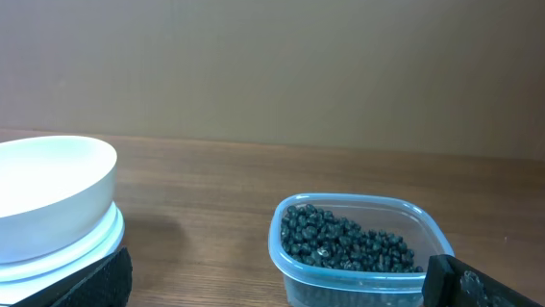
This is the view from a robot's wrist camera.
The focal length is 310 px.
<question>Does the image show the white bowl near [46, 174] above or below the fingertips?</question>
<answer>above</answer>
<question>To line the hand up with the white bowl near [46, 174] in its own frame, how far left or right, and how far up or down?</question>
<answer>0.284 meters to the left, 0.103 meters down</answer>
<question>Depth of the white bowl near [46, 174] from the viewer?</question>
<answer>0.368 meters</answer>
